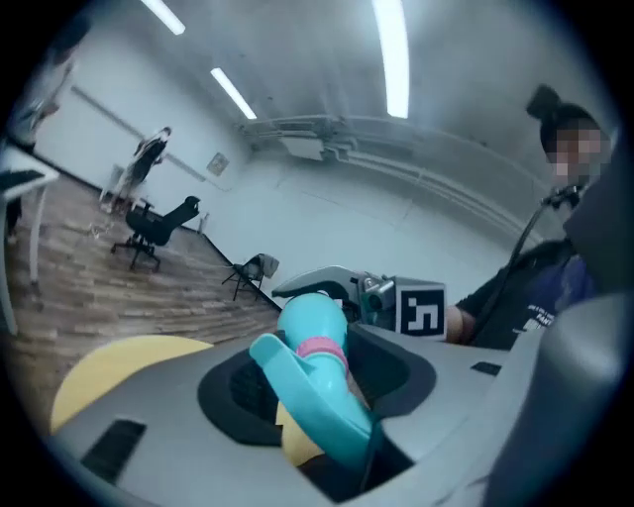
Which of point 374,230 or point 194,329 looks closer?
point 194,329

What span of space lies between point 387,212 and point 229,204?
3.982 m

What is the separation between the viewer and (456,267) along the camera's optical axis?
1757mm

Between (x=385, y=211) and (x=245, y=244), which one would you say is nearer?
(x=385, y=211)

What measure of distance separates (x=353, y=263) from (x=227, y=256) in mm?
2912

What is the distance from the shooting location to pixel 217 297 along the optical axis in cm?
184.4

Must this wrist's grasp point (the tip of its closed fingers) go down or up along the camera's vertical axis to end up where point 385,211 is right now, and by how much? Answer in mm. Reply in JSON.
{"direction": "up", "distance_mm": 707}

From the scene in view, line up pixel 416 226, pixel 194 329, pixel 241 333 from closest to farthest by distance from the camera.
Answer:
pixel 194 329 → pixel 241 333 → pixel 416 226

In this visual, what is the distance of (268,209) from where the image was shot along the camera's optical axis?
3176 millimetres

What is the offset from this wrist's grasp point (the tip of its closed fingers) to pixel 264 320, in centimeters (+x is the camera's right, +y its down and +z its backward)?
(-80.8, 98.3, -192.3)

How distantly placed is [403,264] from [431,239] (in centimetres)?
61.1

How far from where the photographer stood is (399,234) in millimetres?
2166

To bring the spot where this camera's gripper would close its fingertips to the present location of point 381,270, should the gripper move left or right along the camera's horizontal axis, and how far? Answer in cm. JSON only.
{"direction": "right", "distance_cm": 95.0}

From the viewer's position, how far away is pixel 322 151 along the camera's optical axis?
252.0 centimetres

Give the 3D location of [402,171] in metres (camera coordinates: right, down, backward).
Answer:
(1.279, -1.195, -1.938)

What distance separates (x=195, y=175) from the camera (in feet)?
9.864

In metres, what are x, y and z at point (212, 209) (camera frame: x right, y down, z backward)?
(-3.165, -1.239, -3.875)

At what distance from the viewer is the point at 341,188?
2704 mm

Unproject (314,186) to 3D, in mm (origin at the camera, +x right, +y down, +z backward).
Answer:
(-72, -1310, -2920)

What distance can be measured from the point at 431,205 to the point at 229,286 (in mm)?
3668

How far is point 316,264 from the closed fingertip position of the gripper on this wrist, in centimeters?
240.2

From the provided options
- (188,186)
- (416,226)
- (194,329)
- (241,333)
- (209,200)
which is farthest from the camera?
(209,200)

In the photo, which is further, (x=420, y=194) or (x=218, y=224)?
(x=218, y=224)

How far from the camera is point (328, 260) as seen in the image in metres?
2.451

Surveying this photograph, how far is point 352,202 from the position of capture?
2562mm

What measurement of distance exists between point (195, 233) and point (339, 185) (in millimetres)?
4146

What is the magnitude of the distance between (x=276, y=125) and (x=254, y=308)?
3.763m
